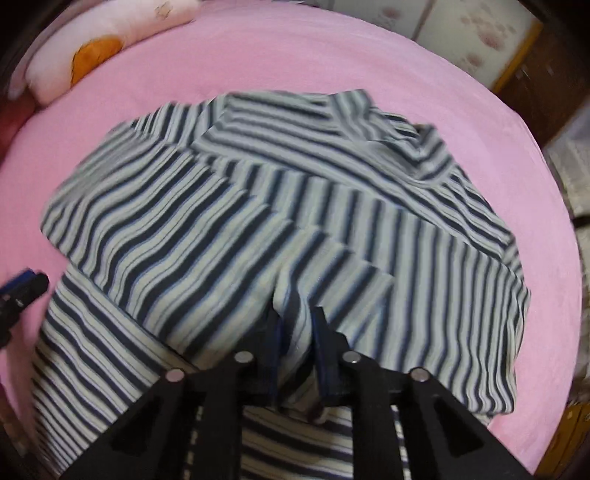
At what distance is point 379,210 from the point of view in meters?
0.161

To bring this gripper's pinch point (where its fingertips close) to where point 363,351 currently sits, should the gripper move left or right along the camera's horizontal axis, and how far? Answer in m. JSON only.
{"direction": "right", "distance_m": 0.039}

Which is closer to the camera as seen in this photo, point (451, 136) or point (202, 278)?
point (202, 278)

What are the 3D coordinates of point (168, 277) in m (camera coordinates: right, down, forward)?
(-0.079, 0.014, 0.124)

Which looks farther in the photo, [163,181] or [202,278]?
[163,181]

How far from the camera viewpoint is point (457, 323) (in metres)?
0.140

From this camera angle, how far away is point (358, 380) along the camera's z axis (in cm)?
6.6

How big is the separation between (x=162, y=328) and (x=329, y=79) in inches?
13.63

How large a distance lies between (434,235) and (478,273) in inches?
2.50

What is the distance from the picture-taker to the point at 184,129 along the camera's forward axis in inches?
6.88

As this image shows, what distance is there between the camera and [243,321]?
4.75 inches

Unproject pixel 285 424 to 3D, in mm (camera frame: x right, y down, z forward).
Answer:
(-6, 101, 107)

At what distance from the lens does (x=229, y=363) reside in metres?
0.073

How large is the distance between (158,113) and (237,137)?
11.8 centimetres

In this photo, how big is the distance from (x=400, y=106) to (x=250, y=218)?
0.281 meters

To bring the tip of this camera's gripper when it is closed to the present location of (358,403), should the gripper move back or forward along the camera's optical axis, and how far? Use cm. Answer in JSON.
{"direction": "back", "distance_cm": 7.2}

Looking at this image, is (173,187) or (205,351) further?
(173,187)

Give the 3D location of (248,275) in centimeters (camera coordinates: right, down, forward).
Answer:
(-2.8, 1.2, 13.0)

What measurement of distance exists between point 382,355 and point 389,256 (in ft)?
0.222

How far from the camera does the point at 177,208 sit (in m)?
0.142

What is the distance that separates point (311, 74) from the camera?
0.249 metres

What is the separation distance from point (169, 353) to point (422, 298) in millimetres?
172

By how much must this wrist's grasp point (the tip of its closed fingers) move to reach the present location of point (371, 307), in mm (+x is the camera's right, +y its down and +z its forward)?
(45, -4, 3)

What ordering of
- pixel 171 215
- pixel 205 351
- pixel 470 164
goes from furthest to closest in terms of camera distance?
1. pixel 470 164
2. pixel 171 215
3. pixel 205 351

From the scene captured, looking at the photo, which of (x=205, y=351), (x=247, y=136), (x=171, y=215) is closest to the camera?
(x=205, y=351)

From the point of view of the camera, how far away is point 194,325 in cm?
11.7

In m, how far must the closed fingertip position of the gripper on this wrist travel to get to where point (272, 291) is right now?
0.021
